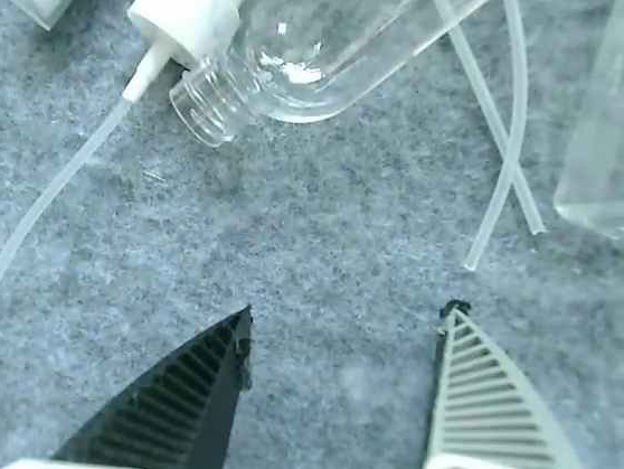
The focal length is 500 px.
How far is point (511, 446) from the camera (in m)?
0.083
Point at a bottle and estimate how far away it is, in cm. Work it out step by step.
Position in the image: (314, 44)
Edge pixels: (183, 78), (481, 4)
Size in the image = √((481 − 183)² + (78 − 4)²) = 307 px
Actual size ≈ 8.0 cm
Depth = focal length × actual size ÷ size in the image = 500 × 8.0 ÷ 307 = 13.0 cm
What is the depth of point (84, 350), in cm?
14.3
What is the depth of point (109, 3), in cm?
14.5
